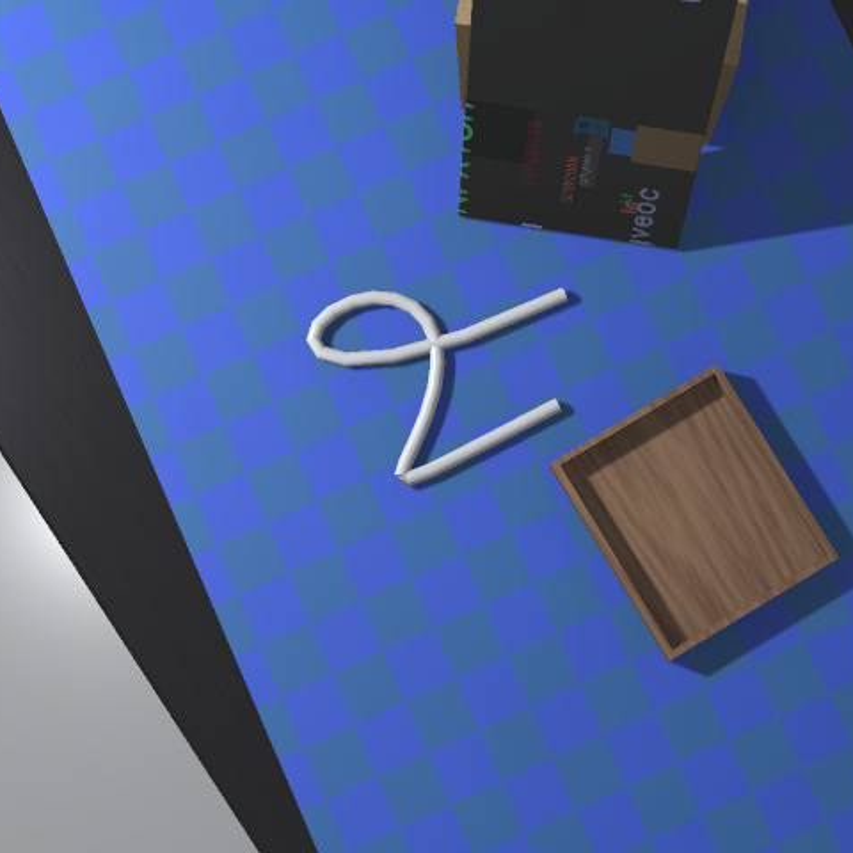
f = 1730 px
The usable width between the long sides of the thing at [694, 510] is 0.068 meters.
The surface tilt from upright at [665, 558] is 90 degrees.
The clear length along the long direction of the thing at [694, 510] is 0.080 meters.
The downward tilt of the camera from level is 81 degrees.
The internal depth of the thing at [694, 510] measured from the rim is 0.009 meters.
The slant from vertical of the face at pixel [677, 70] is 23 degrees.
